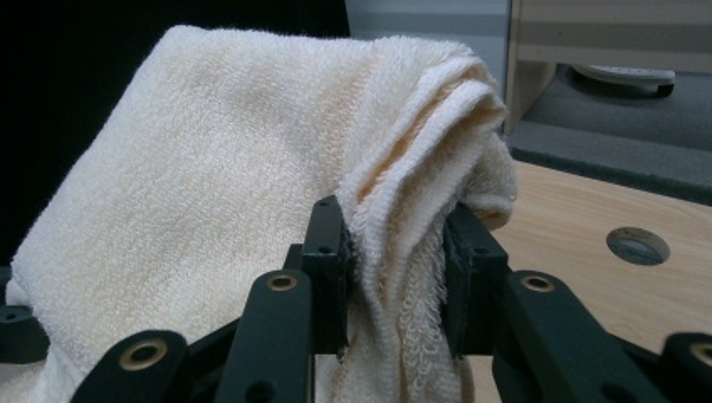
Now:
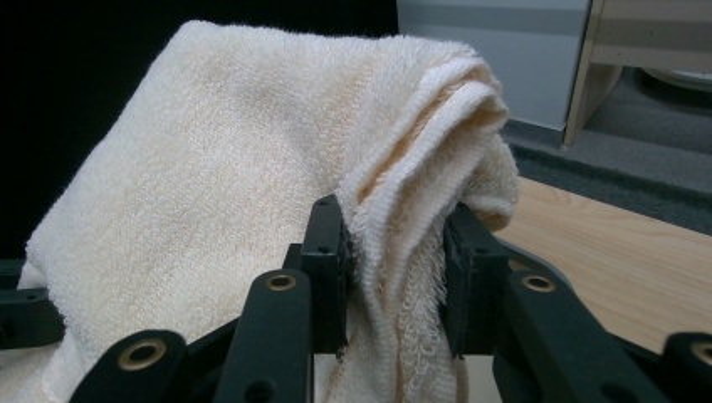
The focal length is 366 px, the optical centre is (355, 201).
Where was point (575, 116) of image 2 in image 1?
[510, 108]
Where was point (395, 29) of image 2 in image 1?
[349, 35]
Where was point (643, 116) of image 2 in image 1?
[572, 107]
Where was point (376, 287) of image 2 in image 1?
moved
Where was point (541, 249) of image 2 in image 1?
hidden
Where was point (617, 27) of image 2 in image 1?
[533, 29]
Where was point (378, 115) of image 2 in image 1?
moved
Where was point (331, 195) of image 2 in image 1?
moved
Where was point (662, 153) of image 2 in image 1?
[585, 138]
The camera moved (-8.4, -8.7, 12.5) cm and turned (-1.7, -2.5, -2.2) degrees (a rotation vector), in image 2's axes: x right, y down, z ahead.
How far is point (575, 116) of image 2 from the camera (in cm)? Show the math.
Match in image 1: (510, 108)
Lens distortion: small
With the camera's turn undone = (510, 108) rotated by (1.7, 2.5, 2.2) degrees = (534, 101)
Shift in x = 534 - 575 = -41 px
Pixels from centre = 534 - 355 = 179 px
Depth = (focal length * move right - pixels from centre * move ahead) / shift = (366 * (-8.4) - 179 * 12.5) / (-41) = (-3074.4 - 2237.5) / (-41) = -5311.9 / (-41) = 129.6 cm
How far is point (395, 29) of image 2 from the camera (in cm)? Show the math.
Match in image 1: (349, 35)
Lens distortion: small
With the camera's turn undone = (349, 35) rotated by (1.7, 2.5, 2.2) degrees = (372, 22)
Shift in x = 372 - 395 = -23 px
Pixels from centre = 372 - 355 = 17 px
Depth = (focal length * move right - pixels from centre * move ahead) / shift = (366 * (-8.4) - 17 * 12.5) / (-23) = (-3074.4 - 212.5) / (-23) = -3286.9 / (-23) = 142.9 cm
